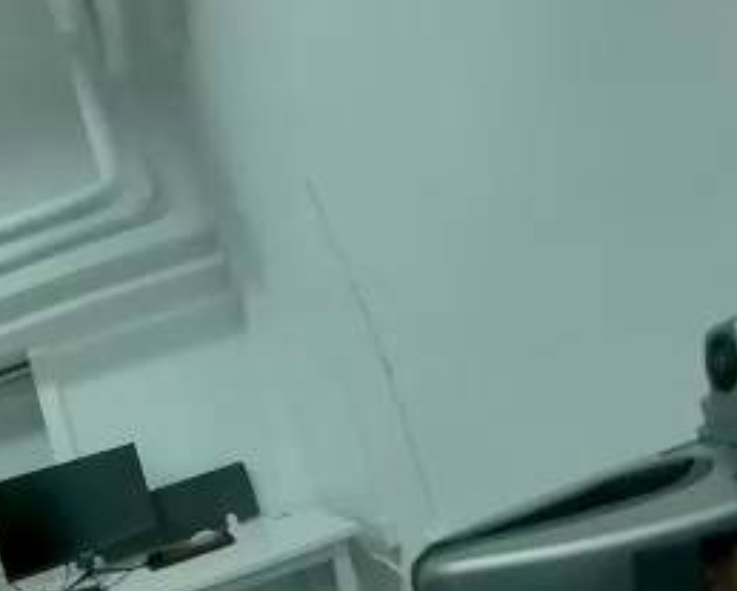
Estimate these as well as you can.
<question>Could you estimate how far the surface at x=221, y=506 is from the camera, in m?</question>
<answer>1.481 m</answer>
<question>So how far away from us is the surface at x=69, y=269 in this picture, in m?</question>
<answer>1.442 m</answer>
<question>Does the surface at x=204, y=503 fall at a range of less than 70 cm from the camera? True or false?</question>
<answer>false</answer>
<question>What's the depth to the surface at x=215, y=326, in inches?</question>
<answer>68.4 in</answer>
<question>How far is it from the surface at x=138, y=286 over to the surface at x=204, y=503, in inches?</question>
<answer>38.0 in</answer>
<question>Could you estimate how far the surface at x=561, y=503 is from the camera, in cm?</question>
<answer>11.8 cm</answer>
